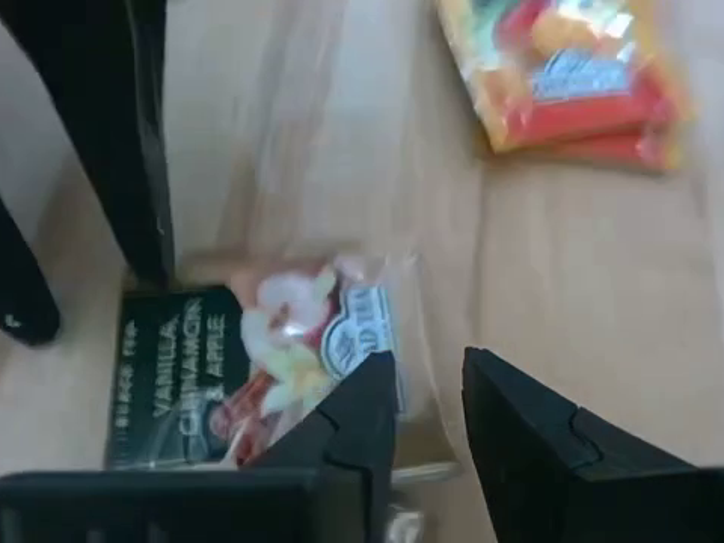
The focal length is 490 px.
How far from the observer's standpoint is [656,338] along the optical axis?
0.13 m

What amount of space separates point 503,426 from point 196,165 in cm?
10.8

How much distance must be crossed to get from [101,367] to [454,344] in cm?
8.7

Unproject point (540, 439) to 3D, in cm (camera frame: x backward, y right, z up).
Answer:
(-6.5, 2.4, -2.3)

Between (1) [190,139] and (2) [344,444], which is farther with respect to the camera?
(1) [190,139]

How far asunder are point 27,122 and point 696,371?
19.7 centimetres

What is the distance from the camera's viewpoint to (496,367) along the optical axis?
9.3 cm

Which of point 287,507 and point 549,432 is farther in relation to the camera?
point 549,432

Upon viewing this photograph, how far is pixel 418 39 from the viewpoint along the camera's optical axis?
16.0 centimetres

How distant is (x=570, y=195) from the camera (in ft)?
0.47

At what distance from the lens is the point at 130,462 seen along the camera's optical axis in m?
0.10

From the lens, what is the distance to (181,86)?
0.15 m

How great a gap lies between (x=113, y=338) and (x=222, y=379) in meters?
0.03

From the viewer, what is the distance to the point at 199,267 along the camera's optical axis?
5.02 inches

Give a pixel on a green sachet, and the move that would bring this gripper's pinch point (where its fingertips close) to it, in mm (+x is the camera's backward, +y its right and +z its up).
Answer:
[248, 370], offset (-5, -40, -3)

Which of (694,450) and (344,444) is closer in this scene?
(344,444)

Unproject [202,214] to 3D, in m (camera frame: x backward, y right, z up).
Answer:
(-0.135, -0.043, 0.015)

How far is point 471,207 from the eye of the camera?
13.9 cm
